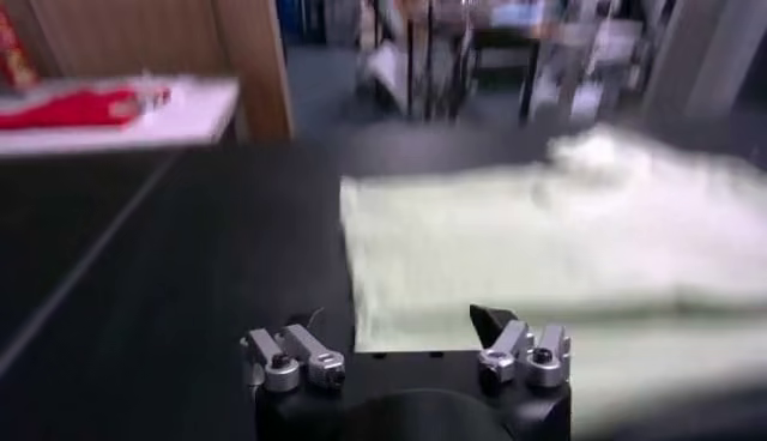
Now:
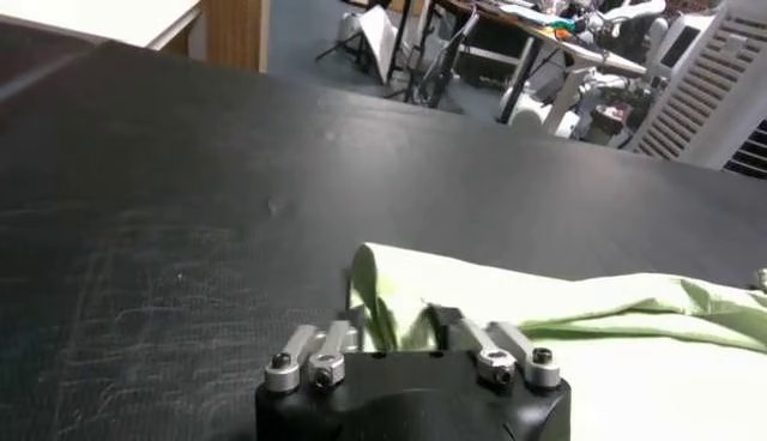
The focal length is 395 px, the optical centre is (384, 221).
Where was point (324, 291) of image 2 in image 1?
[341, 260]
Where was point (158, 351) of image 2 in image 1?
[257, 299]
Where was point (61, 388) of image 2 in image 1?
[218, 318]
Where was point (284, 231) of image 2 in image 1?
[315, 234]
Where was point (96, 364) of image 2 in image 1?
[230, 308]
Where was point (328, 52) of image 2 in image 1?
[351, 98]
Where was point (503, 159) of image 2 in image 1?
[472, 156]
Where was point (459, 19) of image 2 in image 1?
[456, 39]
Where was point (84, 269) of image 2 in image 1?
[212, 271]
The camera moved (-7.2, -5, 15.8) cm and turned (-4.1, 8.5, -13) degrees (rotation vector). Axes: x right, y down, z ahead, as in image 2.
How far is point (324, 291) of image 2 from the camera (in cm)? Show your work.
In image 1: (341, 260)
Lens distortion: small
With the camera's turn undone = (341, 260) rotated by (4.1, -8.5, 13) degrees = (276, 215)
Parallax in y = 215 - 291 = -76 px
Pixels from centre = 215 - 221 = -6 px
Depth = (focal length * move down - pixels from centre * move ahead) / parallax = (395 * (-5) - (-6) * 15.8) / (-76) = (-1975 - (-94.8)) / (-76) = -1880.2 / (-76) = 24.7 cm
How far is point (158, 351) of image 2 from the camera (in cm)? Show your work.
In image 1: (257, 299)
Lens distortion: small
With the camera's turn undone = (257, 299) rotated by (4.1, -8.5, 13) degrees = (178, 235)
Parallax in y = 235 - 351 = -116 px
Pixels from centre = 235 - 221 = 14 px
Depth = (focal length * move down - pixels from centre * move ahead) / parallax = (395 * (-5) - 14 * 15.8) / (-116) = (-1975 - 221.2) / (-116) = -2196.2 / (-116) = 18.9 cm
